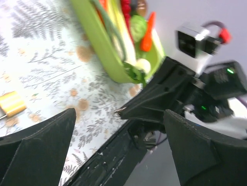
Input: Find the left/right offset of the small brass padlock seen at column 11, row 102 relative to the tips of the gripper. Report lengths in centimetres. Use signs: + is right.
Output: -18.6
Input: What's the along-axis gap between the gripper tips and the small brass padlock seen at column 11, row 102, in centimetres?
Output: 7.1
